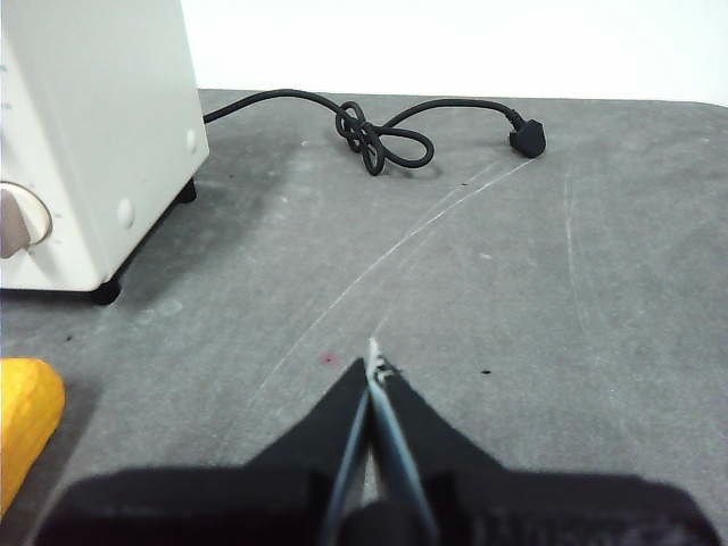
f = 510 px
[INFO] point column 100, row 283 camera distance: 276 millimetres
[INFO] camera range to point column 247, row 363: 266 millimetres
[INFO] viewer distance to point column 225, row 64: 662 millimetres
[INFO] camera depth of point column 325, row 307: 303 millimetres
